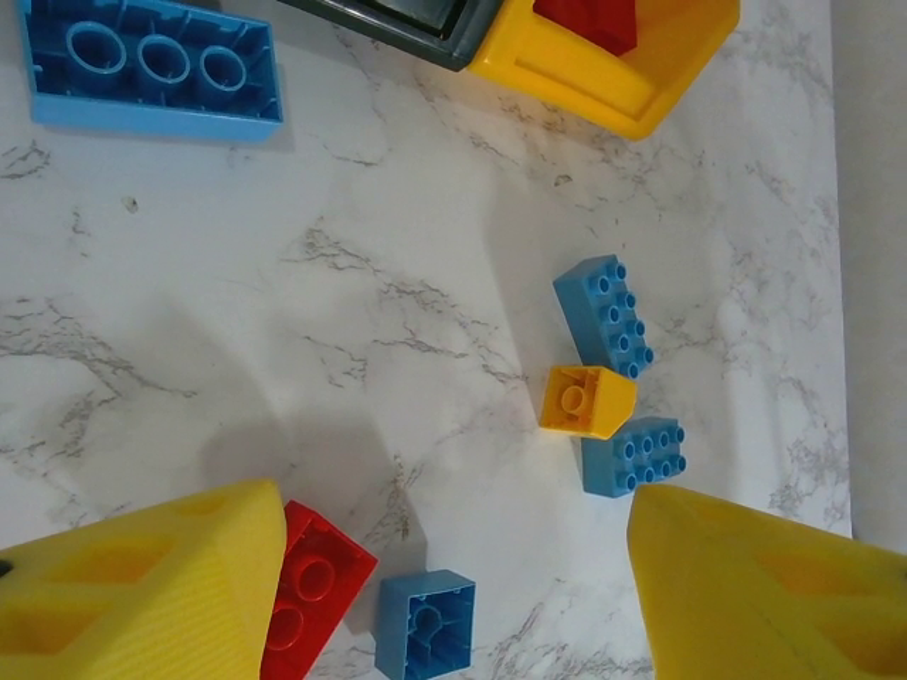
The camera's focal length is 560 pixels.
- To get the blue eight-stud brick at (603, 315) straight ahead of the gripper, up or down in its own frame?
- Down
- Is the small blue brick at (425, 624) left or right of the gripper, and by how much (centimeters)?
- 1.2 cm left
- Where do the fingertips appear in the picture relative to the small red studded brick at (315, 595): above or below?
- Above
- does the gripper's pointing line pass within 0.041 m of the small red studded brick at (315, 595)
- No
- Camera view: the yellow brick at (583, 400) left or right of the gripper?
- Right
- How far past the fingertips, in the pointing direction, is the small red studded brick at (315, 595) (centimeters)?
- About 4.2 cm
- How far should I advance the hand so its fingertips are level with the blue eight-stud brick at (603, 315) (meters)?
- About 0.174 m
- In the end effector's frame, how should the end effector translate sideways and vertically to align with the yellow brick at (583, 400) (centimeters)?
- 5.8 cm right, 8.0 cm down
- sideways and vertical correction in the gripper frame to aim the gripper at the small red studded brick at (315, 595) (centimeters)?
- 4.5 cm left, 8.4 cm down
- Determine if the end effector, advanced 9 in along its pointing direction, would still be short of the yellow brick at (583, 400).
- No
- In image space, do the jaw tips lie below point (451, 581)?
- No
